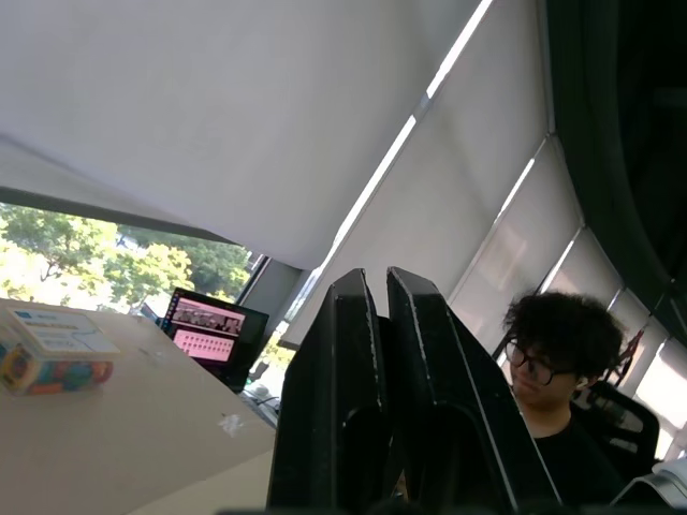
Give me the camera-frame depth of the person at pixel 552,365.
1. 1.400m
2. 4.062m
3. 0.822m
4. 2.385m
3. 0.822m
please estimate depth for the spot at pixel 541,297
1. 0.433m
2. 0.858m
2. 0.858m
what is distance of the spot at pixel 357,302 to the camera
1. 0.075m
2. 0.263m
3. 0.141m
1. 0.075m
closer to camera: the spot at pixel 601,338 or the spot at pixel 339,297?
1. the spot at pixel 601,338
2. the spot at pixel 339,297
2. the spot at pixel 339,297
